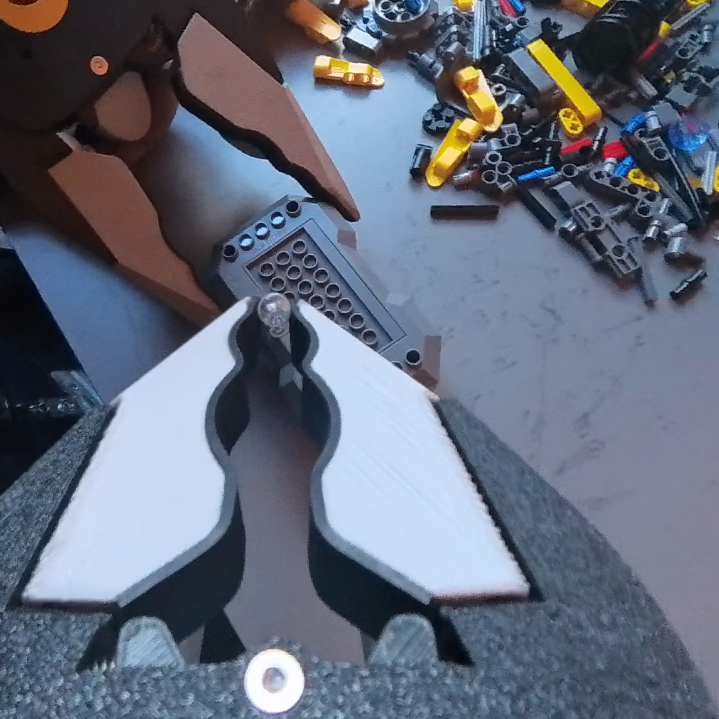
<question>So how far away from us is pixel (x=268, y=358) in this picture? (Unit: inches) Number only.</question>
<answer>8.8</answer>
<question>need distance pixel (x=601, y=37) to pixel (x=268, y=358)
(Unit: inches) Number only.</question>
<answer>8.6</answer>
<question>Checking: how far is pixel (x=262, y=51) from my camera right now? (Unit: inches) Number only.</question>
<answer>7.4</answer>
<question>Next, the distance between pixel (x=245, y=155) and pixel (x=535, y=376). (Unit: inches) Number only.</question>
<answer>7.2</answer>
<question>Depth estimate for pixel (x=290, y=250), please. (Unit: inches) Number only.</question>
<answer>8.2</answer>
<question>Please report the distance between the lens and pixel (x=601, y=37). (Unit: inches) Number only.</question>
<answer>10.3</answer>
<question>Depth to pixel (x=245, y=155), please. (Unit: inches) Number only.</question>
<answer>10.4</answer>
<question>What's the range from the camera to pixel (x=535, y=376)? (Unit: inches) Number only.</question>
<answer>9.3</answer>
